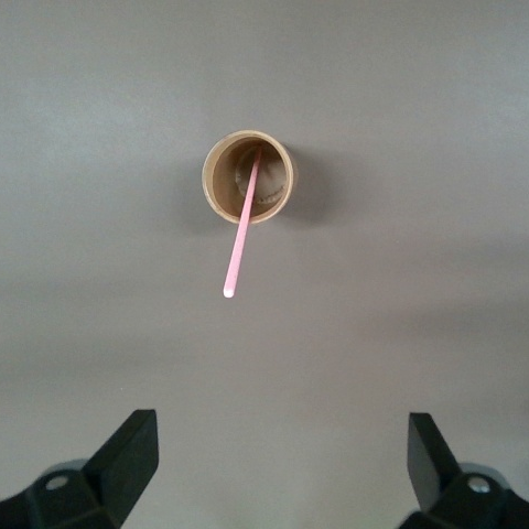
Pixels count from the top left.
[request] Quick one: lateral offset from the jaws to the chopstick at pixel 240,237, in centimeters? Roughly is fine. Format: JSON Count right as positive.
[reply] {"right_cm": -5}
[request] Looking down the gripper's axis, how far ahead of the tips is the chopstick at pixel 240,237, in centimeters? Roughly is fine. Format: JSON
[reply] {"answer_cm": 20}
